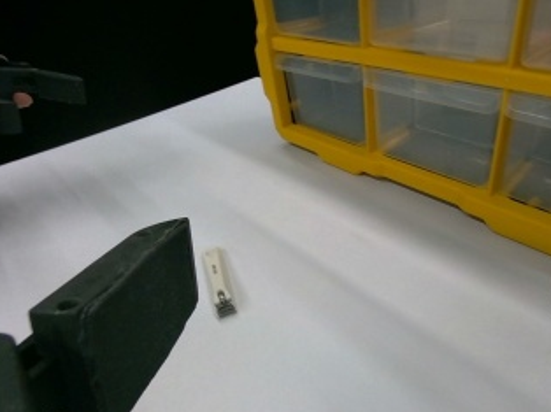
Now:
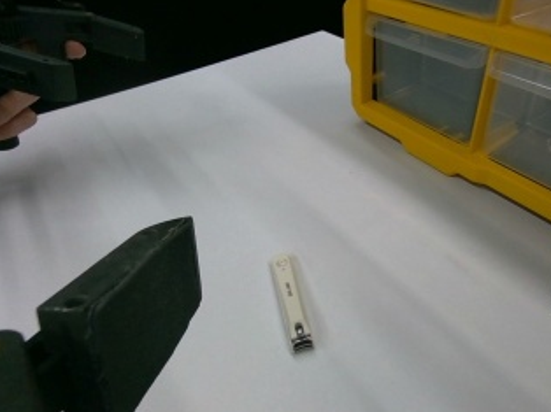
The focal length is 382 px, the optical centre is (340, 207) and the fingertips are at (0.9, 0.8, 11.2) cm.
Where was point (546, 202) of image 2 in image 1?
[432, 183]
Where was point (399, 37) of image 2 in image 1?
[299, 67]
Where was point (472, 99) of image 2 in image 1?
[360, 108]
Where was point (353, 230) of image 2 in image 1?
[275, 224]
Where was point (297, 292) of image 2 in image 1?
[222, 270]
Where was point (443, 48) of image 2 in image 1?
[331, 70]
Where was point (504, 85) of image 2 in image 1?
[380, 92]
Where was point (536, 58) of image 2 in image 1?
[391, 68]
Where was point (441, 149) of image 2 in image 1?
[348, 154]
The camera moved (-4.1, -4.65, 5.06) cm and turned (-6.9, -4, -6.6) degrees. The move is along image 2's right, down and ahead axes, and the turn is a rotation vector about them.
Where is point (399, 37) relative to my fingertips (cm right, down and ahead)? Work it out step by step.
Same point in image 1: (299, 67)
Lens distortion: small
With the camera's turn undone = (299, 67) rotated by (6.9, 4, 6.6) degrees = (344, 10)
Disparity in x = 344 - 399 = -55 px
Pixels from centre = 344 - 340 = 4 px
Depth = (focal length · move right - pixels from centre · move ahead) / disparity = (382 · (-4.1) - 4 · 5.06) / (-55) = (-1566.2 - 20.24) / (-55) = -1586.44 / (-55) = 28.8 cm
Right of the camera = (x - centre x) · depth / focal length = (399 - 340) · 28.8 / 382 = 4.4 cm
Down from the camera = (y - centre y) · depth / focal length = (37 - 207) · 28.8 / 382 = -12.8 cm
From the fingertips = (right, down, depth) - fingertips = (4.4, -12.8, 28.8) - (0.9, 0.8, 11.2) = (3.5, -13.6, 17.6) cm
Between the fingers? no
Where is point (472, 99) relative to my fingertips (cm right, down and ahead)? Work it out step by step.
Same point in image 1: (360, 108)
Lens distortion: small
With the camera's turn undone = (360, 108) rotated by (6.9, 4, 6.6) degrees = (403, 61)
Disparity in x = 403 - 472 = -69 px
Pixels from centre = 403 - 340 = 63 px
Depth = (focal length · move right - pixels from centre · move ahead) / disparity = (382 · (-4.1) - 63 · 5.06) / (-69) = (-1566.2 - 318.78) / (-69) = -1884.98 / (-69) = 27.3 cm
Right of the camera ≈ 9.5 cm
Down from the camera ≈ -7.9 cm
From the fingertips = (right, down, depth) - fingertips = (9.5, -7.9, 27.3) - (0.9, 0.8, 11.2) = (8.6, -8.7, 16.1) cm
Between the fingers? no
